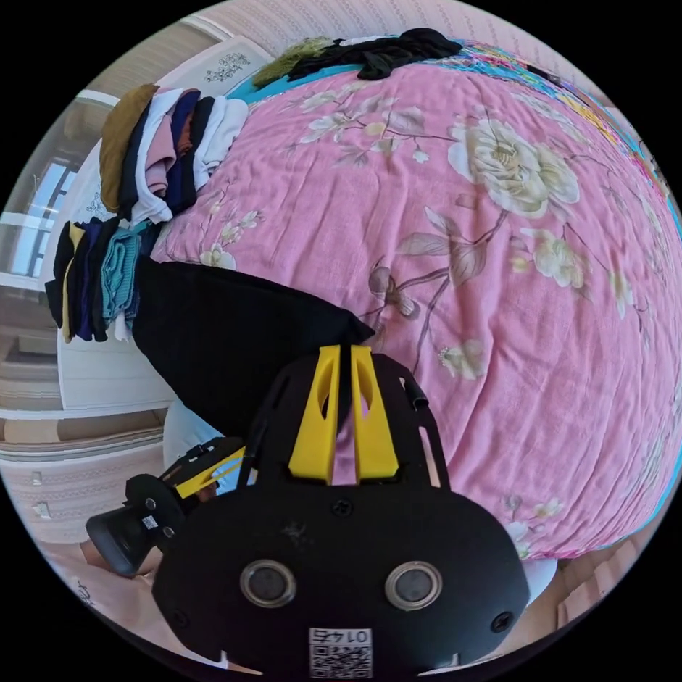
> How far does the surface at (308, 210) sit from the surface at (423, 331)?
190 mm
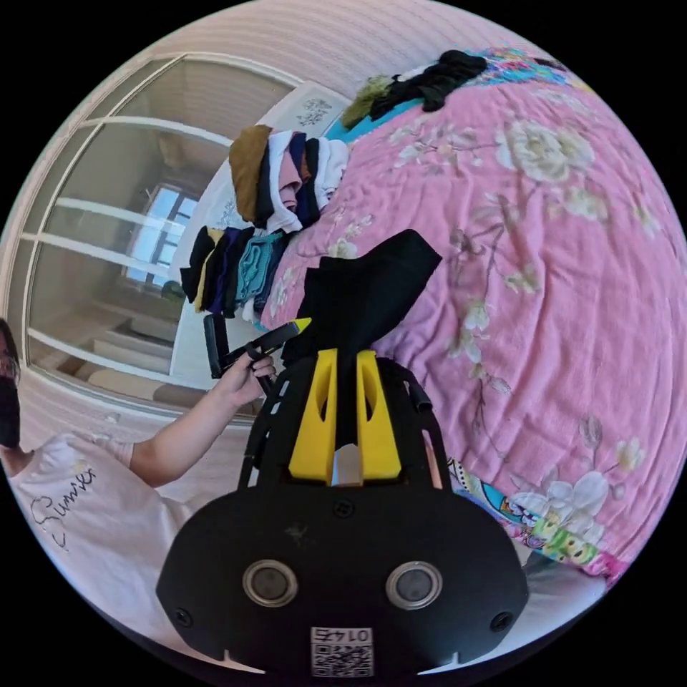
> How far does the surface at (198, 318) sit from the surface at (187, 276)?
566 mm
